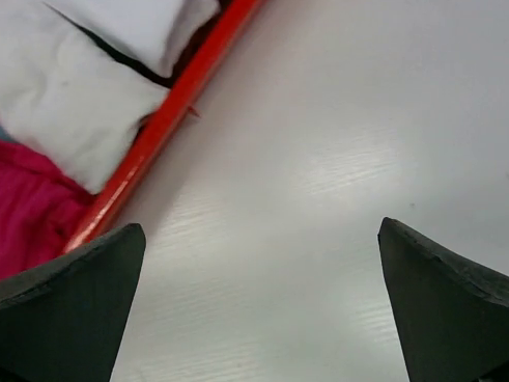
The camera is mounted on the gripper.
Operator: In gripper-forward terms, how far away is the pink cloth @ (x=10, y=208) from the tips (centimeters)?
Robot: roughly 8.1 centimeters
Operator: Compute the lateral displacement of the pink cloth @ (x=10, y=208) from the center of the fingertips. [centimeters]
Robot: left: 17.3 centimeters
